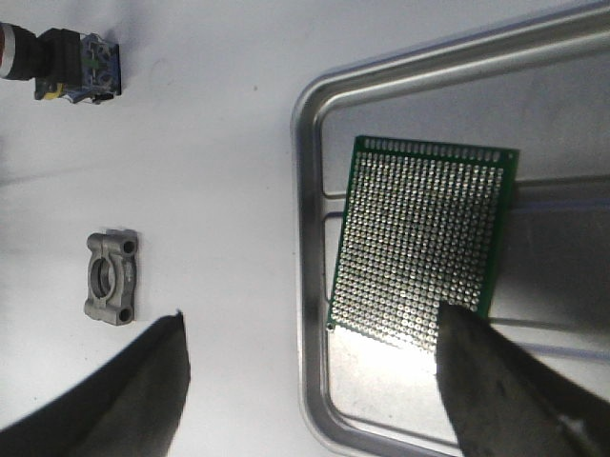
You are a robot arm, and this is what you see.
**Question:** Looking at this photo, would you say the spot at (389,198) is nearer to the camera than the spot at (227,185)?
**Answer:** yep

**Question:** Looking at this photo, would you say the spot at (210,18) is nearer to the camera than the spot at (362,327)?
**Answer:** nope

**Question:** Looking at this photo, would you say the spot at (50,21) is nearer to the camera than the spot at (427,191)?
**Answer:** nope

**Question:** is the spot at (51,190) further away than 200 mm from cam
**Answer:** yep

